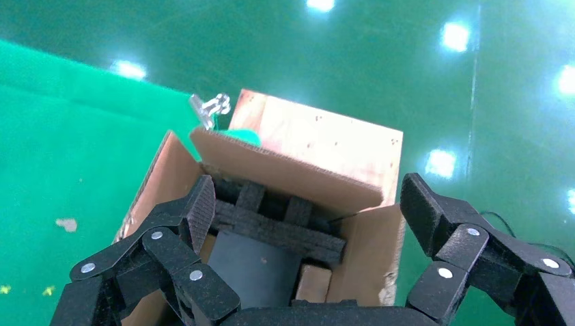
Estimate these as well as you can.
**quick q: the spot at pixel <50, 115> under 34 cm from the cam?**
no

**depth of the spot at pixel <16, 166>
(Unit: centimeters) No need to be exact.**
about 49 cm

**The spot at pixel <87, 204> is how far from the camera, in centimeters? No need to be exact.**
about 49 cm

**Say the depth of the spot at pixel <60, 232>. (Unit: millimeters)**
about 472 mm

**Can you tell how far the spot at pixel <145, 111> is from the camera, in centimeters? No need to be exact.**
about 53 cm

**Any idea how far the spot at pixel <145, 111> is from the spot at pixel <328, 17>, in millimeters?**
about 396 mm

